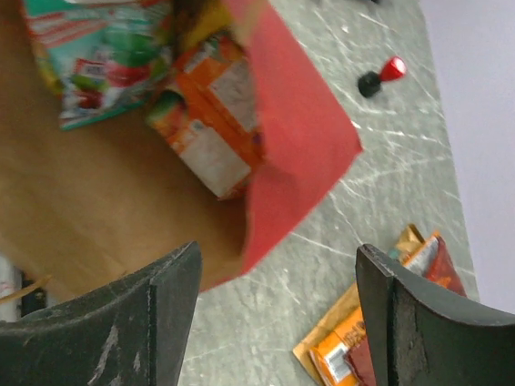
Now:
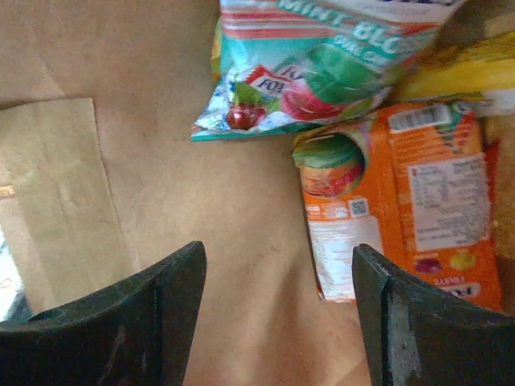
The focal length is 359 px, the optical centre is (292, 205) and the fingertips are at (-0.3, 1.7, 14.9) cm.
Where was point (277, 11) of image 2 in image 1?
[68, 22]
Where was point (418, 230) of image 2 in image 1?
[240, 120]
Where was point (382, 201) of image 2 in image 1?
[207, 115]
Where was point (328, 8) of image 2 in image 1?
[95, 8]
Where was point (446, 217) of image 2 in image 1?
[250, 104]
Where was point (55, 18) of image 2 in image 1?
out of view
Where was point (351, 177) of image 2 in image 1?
[181, 111]
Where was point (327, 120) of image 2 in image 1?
[145, 83]
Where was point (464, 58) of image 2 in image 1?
[204, 14]
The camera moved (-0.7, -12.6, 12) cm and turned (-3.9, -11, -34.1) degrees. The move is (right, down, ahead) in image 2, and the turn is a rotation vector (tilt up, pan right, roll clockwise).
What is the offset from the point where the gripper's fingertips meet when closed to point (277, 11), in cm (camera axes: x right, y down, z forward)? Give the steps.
In image 1: (68, 22)
Lens distortion: too large to triangulate
Depth ≈ 14.2 cm
Right of the camera = (x − centre x) × depth ÷ focal length = (277 − 292) × 14.2 ÷ 359 = -0.6 cm
Down from the camera = (y − centre y) × depth ÷ focal length = (11 − 205) × 14.2 ÷ 359 = -7.7 cm
From the fingertips = (right, down, depth) − fingertips = (-0.6, -7.7, 14.2) − (-0.3, 1.7, 14.9) = (-0.3, -9.4, -0.7) cm
Between the fingers? no
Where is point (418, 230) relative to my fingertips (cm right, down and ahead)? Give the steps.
In image 1: (240, 120)
Lens distortion: small
Corrected for the turn = (240, 120) rotated by (3.9, 11, 34.1) degrees = (370, 100)
Parallax in y = 100 − 230 = -130 px
Pixels from centre = 100 − 205 = -105 px
Depth = (focal length × move down − pixels from centre × move ahead) ÷ parallax = (359 × (-12.6) − (-105) × 12) ÷ (-130) = (-4523.4 − (-1260)) ÷ (-130) = -3263.4 ÷ (-130) = 25.1 cm
Right of the camera = (x − centre x) × depth ÷ focal length = (418 − 292) × 25.1 ÷ 359 = 8.8 cm
Down from the camera = (y − centre y) × depth ÷ focal length = (230 − 205) × 25.1 ÷ 359 = 1.7 cm
From the fingertips = (right, down, depth) − fingertips = (8.8, 1.7, 25.1) − (-0.3, 1.7, 14.9) = (9.1, 0.0, 10.2) cm
Between the fingers? no
